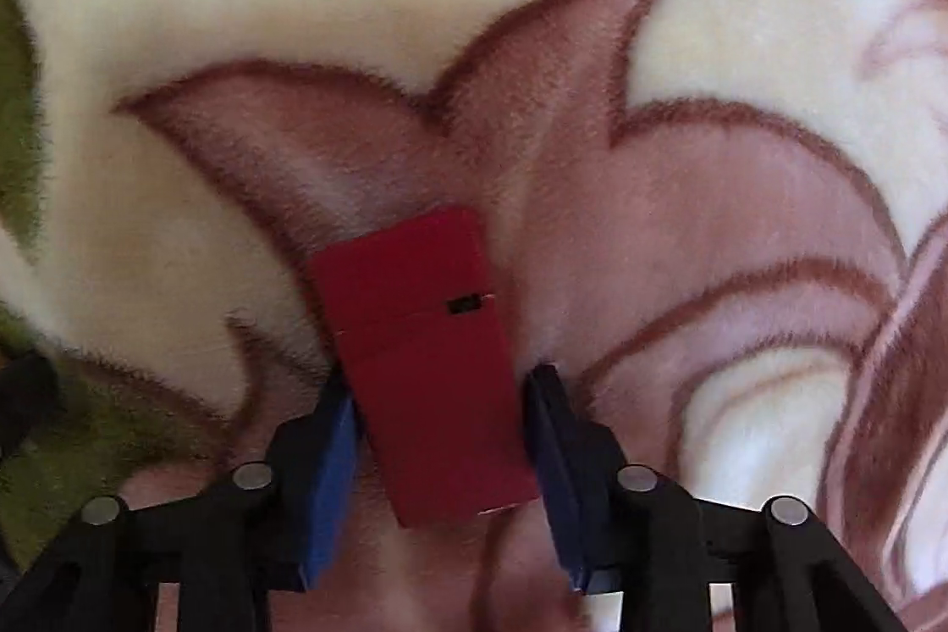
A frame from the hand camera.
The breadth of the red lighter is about 0.030 metres.
